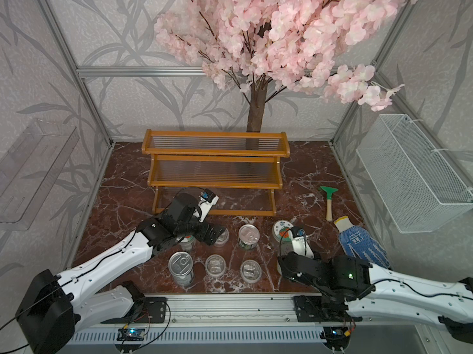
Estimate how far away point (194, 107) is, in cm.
112.4
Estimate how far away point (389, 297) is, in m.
0.488
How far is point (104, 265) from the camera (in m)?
0.471
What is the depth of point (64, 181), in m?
0.934
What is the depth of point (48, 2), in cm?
77.5
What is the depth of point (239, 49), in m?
0.571
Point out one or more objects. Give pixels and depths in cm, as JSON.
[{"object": "green white tin can", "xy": [181, 264], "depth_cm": 73.5}, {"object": "green silver-top tin can", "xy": [248, 234], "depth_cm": 85.4}, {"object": "tall jar strawberry lid", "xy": [190, 243], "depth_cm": 82.4}, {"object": "orange wooden three-tier shelf", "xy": [242, 169], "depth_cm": 113.0}, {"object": "green scraper wooden handle", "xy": [330, 191], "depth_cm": 99.9}, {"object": "pink blossom artificial tree", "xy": [281, 28], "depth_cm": 46.7}]
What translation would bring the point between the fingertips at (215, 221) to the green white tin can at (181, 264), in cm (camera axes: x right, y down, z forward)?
-10.6, 11.9, -5.5
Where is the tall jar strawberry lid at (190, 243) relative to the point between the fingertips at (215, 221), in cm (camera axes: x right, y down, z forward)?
-8.7, 8.5, 3.4
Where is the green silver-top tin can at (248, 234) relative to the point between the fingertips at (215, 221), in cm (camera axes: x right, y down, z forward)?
12.2, 6.3, 6.4
